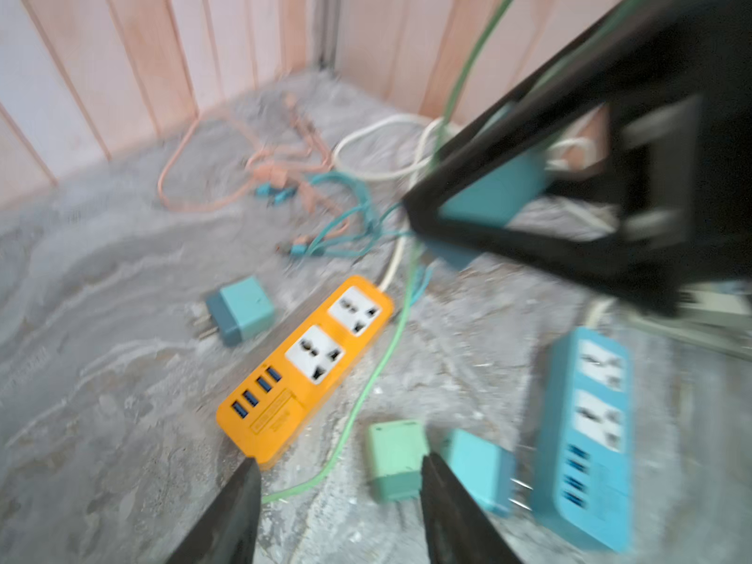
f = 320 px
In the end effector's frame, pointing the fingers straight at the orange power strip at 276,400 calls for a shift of 4 centimetres left and 7 centimetres down.
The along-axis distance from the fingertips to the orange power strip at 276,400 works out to 10 centimetres.
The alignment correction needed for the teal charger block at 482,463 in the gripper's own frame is 10 centimetres right and 11 centimetres down.
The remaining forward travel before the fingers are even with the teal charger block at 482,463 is 8 centimetres.
